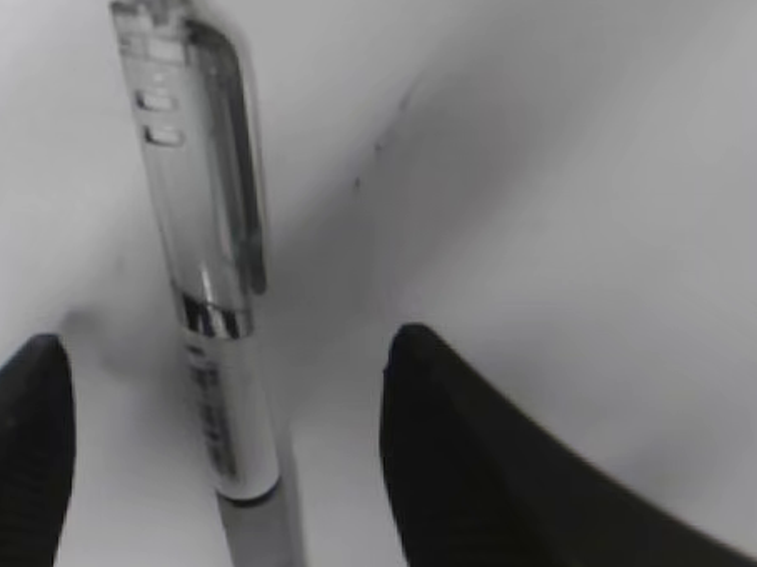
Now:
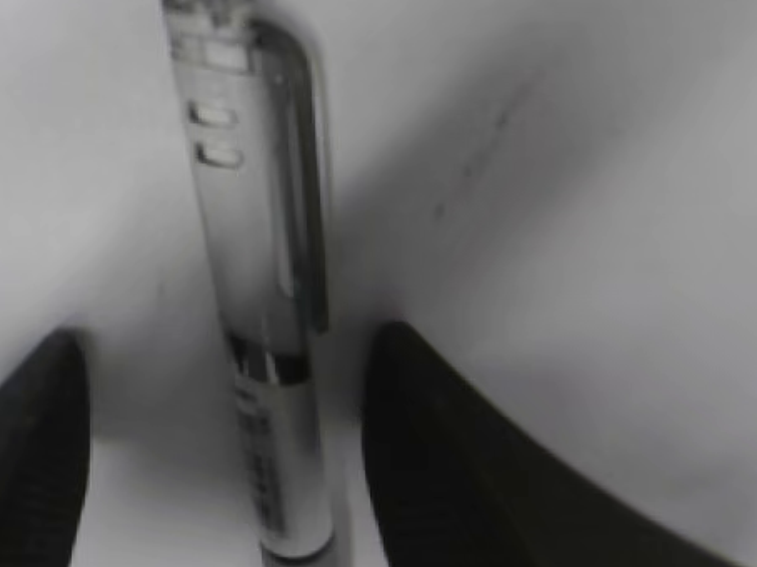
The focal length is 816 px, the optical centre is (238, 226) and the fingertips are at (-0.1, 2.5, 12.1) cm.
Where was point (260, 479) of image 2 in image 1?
[212, 427]
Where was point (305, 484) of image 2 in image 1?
[252, 430]
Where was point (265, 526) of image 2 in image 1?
[218, 471]
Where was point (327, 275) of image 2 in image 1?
[263, 244]
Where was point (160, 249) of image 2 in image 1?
[117, 222]
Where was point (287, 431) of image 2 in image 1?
[234, 381]
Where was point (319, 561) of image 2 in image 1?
[268, 502]
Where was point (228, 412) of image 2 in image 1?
[181, 367]
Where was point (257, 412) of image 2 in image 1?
[206, 365]
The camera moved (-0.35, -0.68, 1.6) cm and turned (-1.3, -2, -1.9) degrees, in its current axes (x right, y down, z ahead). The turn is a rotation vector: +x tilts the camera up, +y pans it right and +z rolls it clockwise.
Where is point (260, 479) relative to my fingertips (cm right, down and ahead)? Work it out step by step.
In image 1: (212, 427)
Lens distortion: small
Without the rotation = (212, 427) rotated by (1.3, 2, 1.9) degrees = (234, 407)
Shift in y = 407 - 479 = -72 px
Pixels from centre = 407 - 226 = 181 px
Depth = (focal length · move down - pixels from centre · move ahead) / shift = (816 · (-0.68) - 181 · 1.6) / (-72) = (-554.88 - 289.6) / (-72) = -844.48 / (-72) = 11.7 cm
Right of the camera = (x - centre x) · depth / focal length = (260 - 238) · 11.7 / 816 = 0.3 cm
Down from the camera = (y - centre y) · depth / focal length = (479 - 226) · 11.7 / 816 = 3.6 cm
From the fingertips = (right, down, depth) - fingertips = (0.3, 3.6, 11.7) - (-0.1, 2.5, 12.1) = (0.4, 1.1, -0.4) cm
Between the fingers? yes
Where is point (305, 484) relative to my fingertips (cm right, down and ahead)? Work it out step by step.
In image 1: (252, 430)
Lens distortion: small
Without the rotation = (252, 430) rotated by (1.3, 2, 1.9) degrees = (274, 411)
Shift in y = 411 - 484 = -73 px
Pixels from centre = 411 - 226 = 185 px
Depth = (focal length · move down - pixels from centre · move ahead) / shift = (816 · (-0.68) - 185 · 1.6) / (-73) = (-554.88 - 296) / (-73) = -850.88 / (-73) = 11.7 cm
Right of the camera = (x - centre x) · depth / focal length = (305 - 238) · 11.7 / 816 = 1.0 cm
Down from the camera = (y - centre y) · depth / focal length = (484 - 226) · 11.7 / 816 = 3.7 cm
From the fingertips = (right, down, depth) - fingertips = (1.0, 3.7, 11.7) - (-0.1, 2.5, 12.1) = (1.1, 1.2, -0.4) cm
Between the fingers? yes
